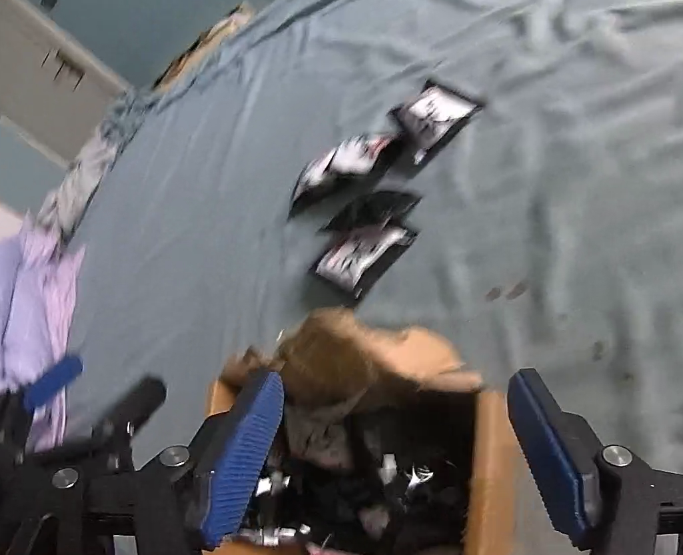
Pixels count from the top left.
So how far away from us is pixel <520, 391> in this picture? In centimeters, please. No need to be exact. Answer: ~10 centimetres
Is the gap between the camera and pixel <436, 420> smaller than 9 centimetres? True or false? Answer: False
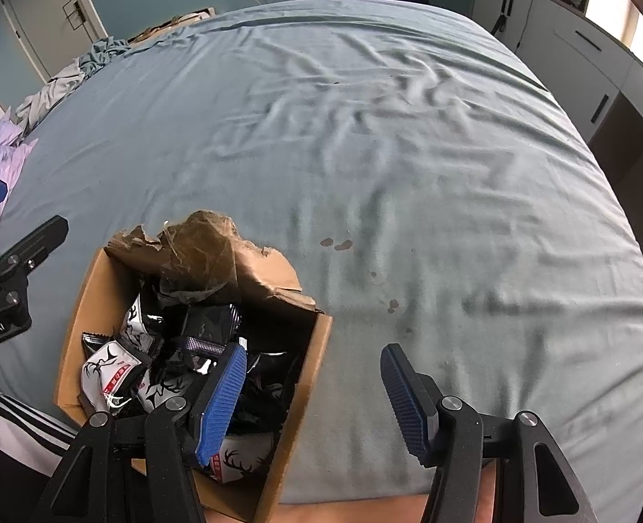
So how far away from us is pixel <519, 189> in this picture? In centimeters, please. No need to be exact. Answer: ~25 centimetres
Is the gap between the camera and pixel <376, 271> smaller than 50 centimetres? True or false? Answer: True
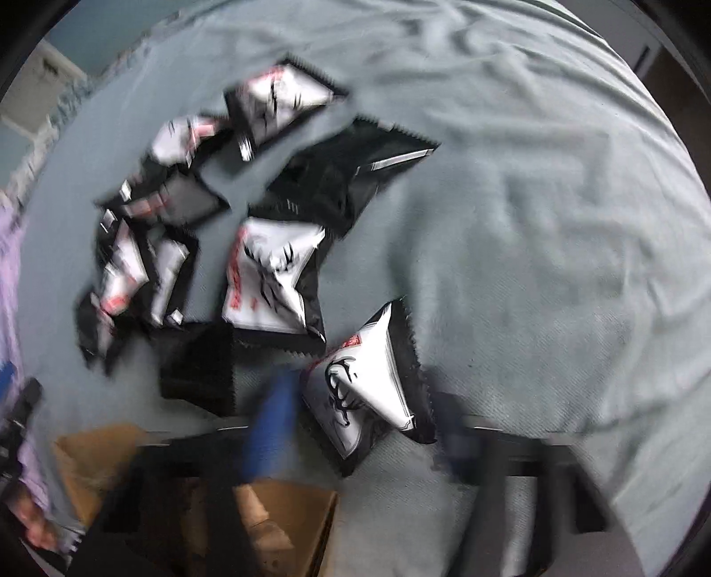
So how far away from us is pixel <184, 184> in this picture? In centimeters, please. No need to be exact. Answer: ~11 centimetres
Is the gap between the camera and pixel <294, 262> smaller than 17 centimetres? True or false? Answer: True
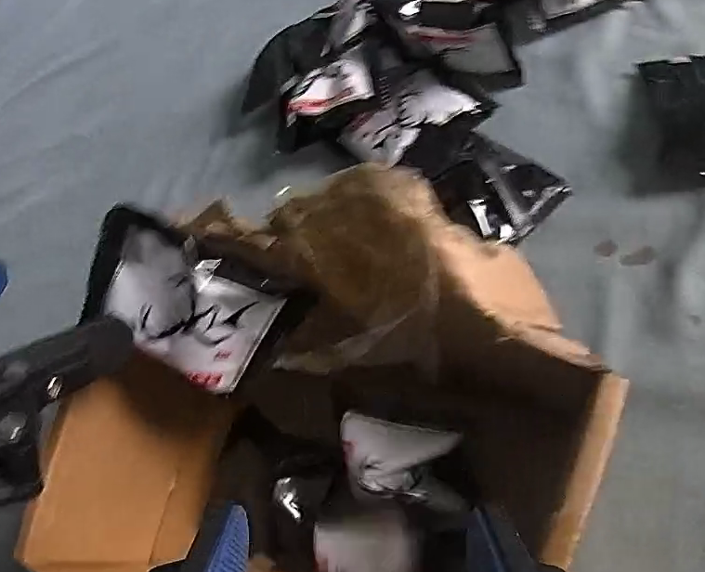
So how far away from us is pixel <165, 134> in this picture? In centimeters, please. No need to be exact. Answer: ~37 centimetres
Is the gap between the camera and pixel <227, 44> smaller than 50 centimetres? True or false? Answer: True
